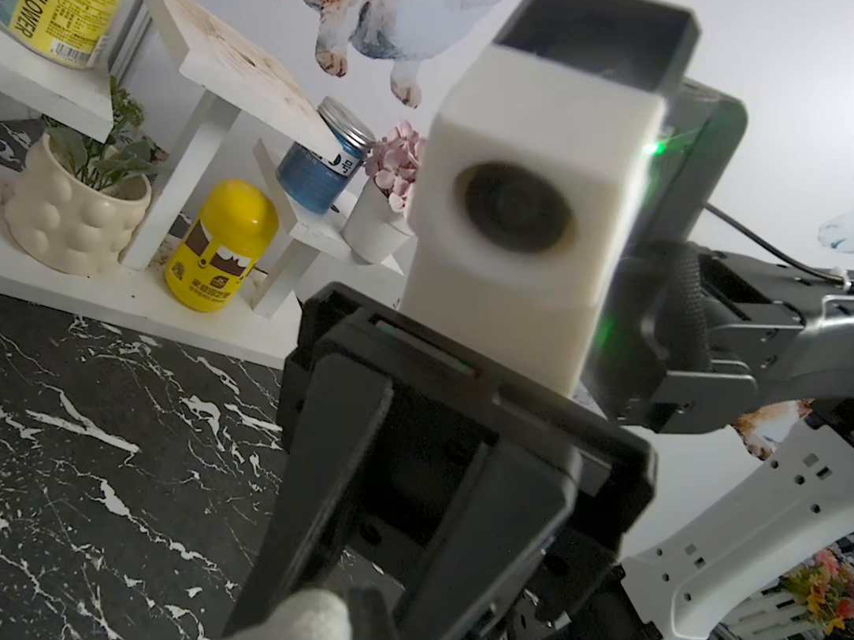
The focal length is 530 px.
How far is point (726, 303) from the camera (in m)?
0.247
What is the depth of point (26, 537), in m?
0.311
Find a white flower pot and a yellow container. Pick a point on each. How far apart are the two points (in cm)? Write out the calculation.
White flower pot: pixel (378, 232), depth ~ 50.1 cm
Yellow container: pixel (232, 232), depth ~ 49.6 cm
Gap in the image plane ~ 13.8 cm
Depth gap = 50.1 - 49.6 = 0.5 cm
Distance = sqrt(gap in the image plane**2 + depth gap**2) = sqrt(13.8**2 + 0.5**2) = 13.8 cm
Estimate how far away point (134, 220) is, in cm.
45.9
